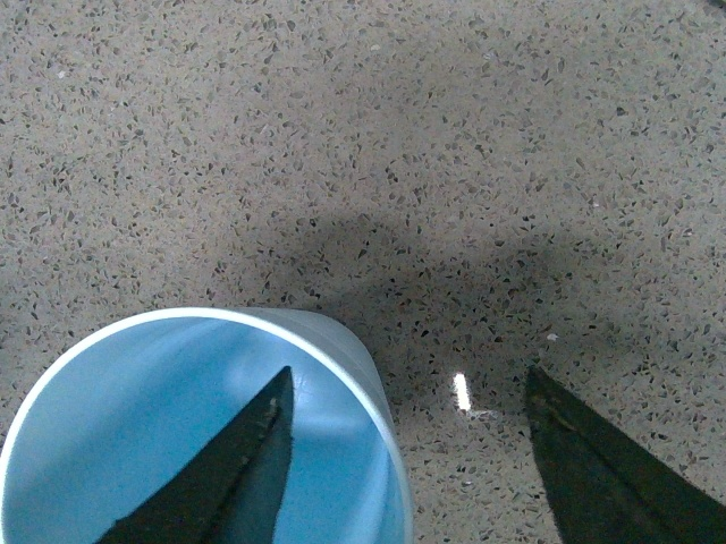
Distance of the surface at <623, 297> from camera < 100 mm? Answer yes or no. No
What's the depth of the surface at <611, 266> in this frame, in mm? Around 147 mm
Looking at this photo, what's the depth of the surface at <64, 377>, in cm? Around 8.3 cm
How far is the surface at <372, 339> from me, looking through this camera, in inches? Around 6.1 in
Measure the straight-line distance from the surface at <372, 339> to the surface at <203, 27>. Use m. Around 0.124 m
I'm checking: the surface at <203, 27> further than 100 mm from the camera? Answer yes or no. Yes
